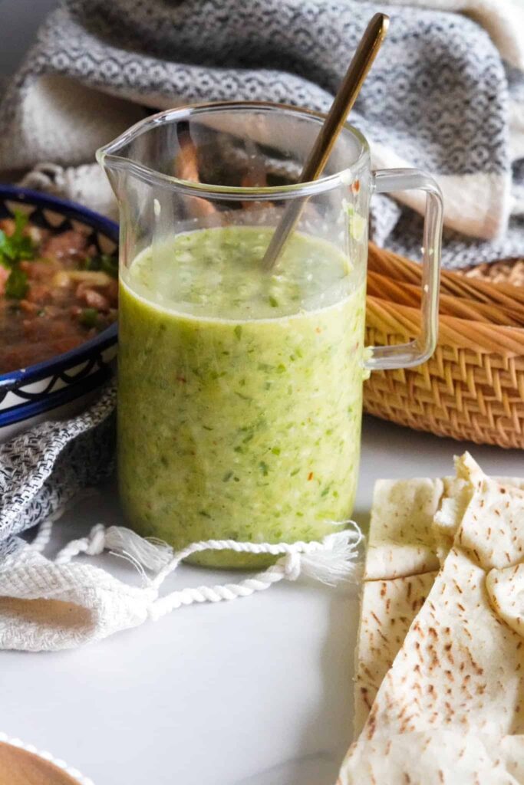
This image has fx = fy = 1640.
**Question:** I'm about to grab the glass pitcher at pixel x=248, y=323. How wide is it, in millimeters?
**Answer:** I'd put it at 103 millimeters.

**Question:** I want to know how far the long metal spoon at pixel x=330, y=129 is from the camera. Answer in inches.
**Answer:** The depth is 20.5 inches.

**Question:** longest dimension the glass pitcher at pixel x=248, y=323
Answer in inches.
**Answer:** Looks like 6.0 inches.

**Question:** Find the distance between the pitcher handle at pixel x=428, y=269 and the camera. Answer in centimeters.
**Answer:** Roughly 56.2 centimeters from the viewpoint.

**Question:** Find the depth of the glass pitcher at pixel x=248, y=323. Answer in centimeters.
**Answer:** The camera is 51.8 centimeters from the glass pitcher at pixel x=248, y=323.

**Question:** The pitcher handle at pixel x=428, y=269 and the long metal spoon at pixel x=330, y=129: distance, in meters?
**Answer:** About 0.068 meters, straight-line.

